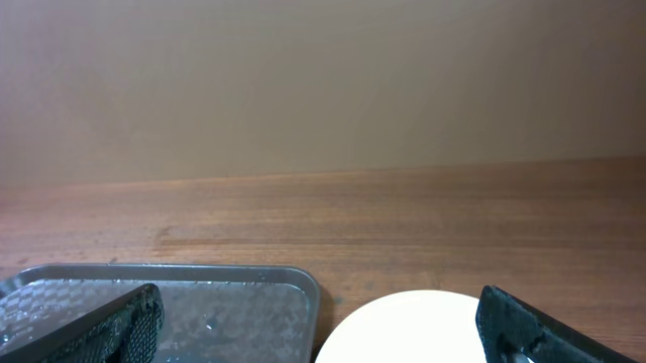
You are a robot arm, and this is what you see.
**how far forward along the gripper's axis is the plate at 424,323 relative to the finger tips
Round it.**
approx. 0.13 m

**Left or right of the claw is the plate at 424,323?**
right

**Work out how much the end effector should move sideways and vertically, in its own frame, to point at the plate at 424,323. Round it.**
0.09 m to the right, then 0.16 m down

